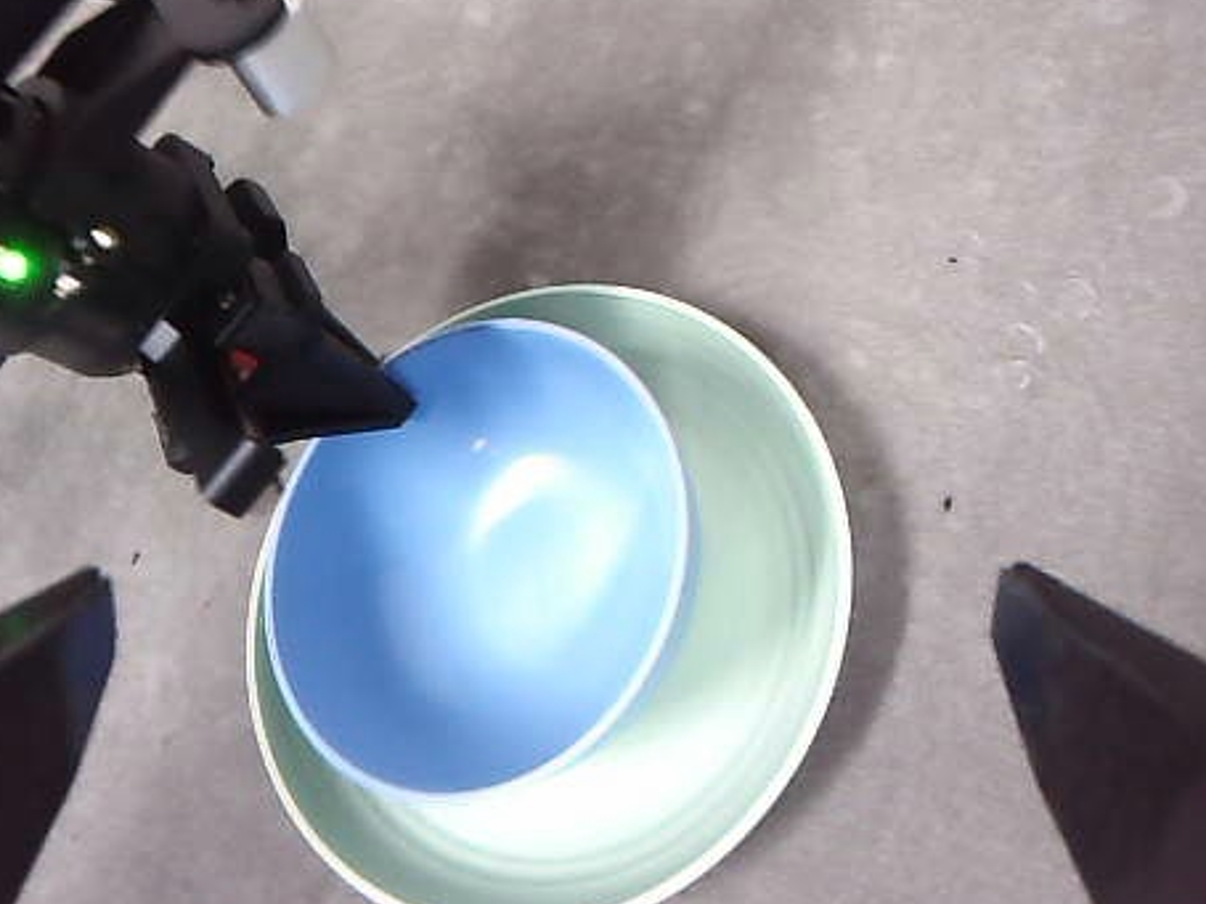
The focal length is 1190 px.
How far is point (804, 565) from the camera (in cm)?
36.0
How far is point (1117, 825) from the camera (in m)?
0.100
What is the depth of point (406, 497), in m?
0.388
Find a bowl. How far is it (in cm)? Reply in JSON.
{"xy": [475, 560], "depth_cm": 38.9}
